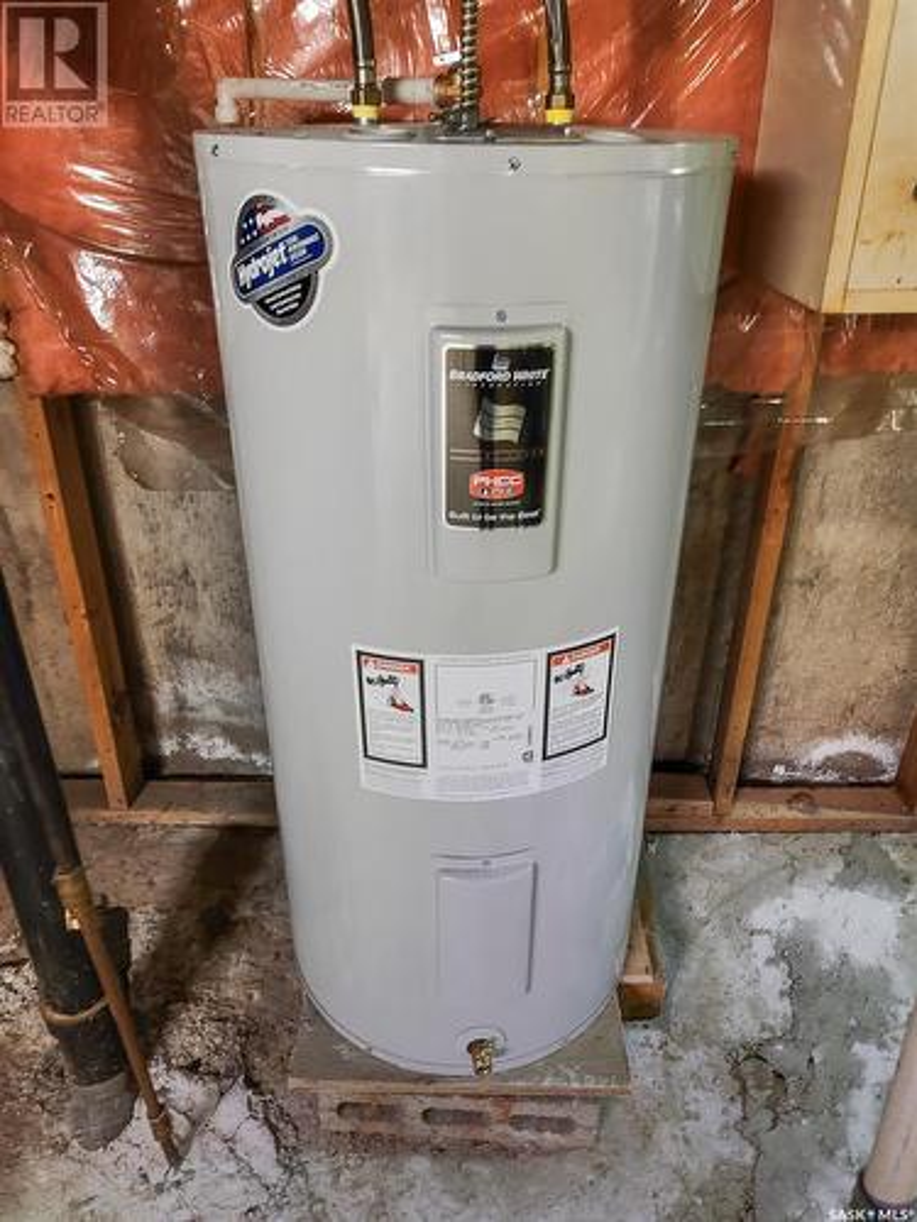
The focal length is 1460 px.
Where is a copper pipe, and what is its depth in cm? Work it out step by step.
Location: (116, 998)
Opposite edges: (69, 868), (174, 1164)
Apparent size = √((174 - 69)² + (1164 - 868)²) = 314 px
Actual size ≈ 42.6 cm
Depth = focal length × actual size / apparent size = 1460 × 42.6 / 314 = 198.1 cm
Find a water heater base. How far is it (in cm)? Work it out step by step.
Location: (458, 1101)
Opposite edges: (292, 1093), (627, 1091)
Apparent size = √((627 - 292)² + (1093 - 1091)²) = 335 px
Actual size ≈ 48.9 cm
Depth = focal length × actual size / apparent size = 1460 × 48.9 / 335 = 213.1 cm
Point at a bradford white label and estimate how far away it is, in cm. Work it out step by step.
Location: (497, 433)
Opposite edges: (492, 529), (502, 345)
Apparent size = √((502 - 492)² + (529 - 345)²) = 184 px
Actual size ≈ 19.8 cm
Depth = focal length × actual size / apparent size = 1460 × 19.8 / 184 = 157.1 cm
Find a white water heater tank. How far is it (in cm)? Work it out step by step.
Location: (460, 543)
Opposite edges: (460, 140), (460, 1071)
Apparent size = 1071 - 140 = 931 px
Actual size ≈ 107.2 cm
Depth = focal length × actual size / apparent size = 1460 × 107.2 / 931 = 168.1 cm
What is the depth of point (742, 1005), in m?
2.39
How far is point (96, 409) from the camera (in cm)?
238.1
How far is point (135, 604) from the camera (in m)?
2.60
